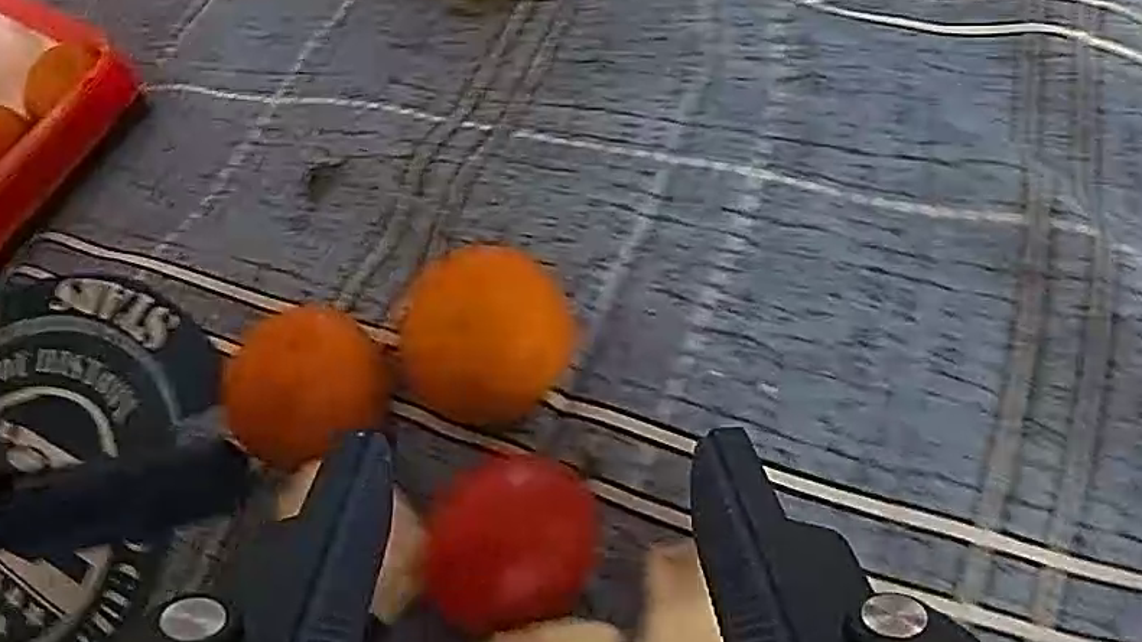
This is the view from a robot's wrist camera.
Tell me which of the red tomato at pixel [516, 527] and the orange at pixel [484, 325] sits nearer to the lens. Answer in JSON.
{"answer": "red tomato"}
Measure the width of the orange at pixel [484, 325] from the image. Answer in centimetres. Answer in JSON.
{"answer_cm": 3.5}
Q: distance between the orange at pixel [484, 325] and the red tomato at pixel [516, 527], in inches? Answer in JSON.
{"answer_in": 1.6}
